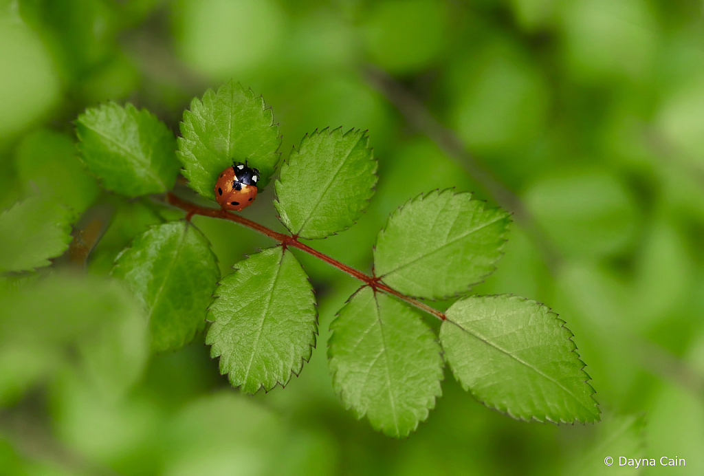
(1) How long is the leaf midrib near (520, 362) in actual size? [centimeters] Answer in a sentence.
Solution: The span of the leaf midrib near (520, 362) along its longest direction is 2.2 centimeters.
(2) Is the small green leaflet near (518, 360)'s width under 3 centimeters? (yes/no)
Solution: Yes
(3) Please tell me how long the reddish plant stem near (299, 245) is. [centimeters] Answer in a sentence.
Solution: Based on the photo, the length of the reddish plant stem near (299, 245) is estimated at 4.1 centimeters.
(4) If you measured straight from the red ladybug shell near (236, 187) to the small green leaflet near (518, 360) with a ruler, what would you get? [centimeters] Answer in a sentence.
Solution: The 3D distance between the red ladybug shell near (236, 187) and the small green leaflet near (518, 360) comes to 4.5 centimeters.
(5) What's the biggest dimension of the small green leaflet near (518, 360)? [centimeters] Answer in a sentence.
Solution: Measured end to end, the small green leaflet near (518, 360) is approximately 2.4 centimeters.
